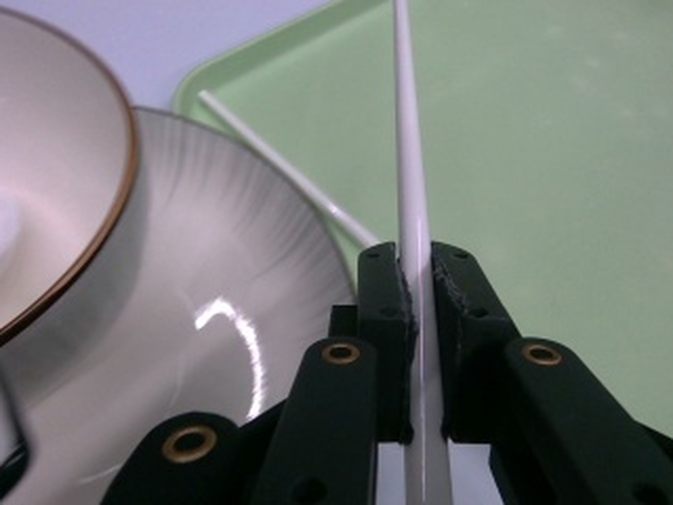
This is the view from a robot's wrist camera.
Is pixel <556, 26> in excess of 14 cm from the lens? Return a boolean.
true
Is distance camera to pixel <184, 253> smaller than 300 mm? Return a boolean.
true
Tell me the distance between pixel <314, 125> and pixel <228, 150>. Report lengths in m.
about 0.060 m
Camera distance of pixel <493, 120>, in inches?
about 9.2 in
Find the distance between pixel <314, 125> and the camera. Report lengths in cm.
about 21.6 cm
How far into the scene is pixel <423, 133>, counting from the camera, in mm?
about 223 mm
